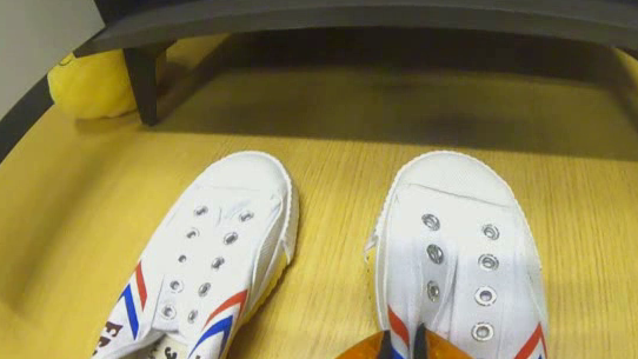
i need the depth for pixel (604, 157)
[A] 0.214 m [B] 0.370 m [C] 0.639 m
A
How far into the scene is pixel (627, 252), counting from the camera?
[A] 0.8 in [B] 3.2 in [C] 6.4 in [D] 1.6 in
C
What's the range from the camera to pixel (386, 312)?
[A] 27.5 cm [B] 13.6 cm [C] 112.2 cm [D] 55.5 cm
B
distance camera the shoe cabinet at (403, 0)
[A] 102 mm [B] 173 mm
B
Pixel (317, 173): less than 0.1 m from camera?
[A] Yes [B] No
B
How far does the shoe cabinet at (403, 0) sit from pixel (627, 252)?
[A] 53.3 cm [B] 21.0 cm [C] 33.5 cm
B
